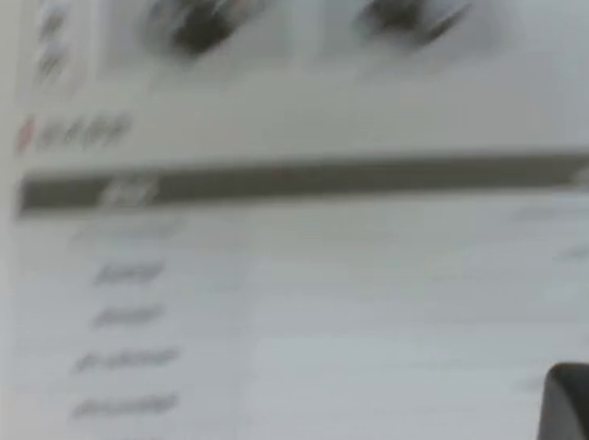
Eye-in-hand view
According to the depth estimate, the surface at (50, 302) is 20.4cm from the camera.
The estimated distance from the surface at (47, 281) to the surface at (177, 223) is 3.1cm.
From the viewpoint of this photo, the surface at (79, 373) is 20.1cm away.
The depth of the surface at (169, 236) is 20.9cm.
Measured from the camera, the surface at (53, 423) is 19.8cm away.
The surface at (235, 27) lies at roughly 22.2cm from the camera.
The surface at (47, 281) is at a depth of 20.5cm.
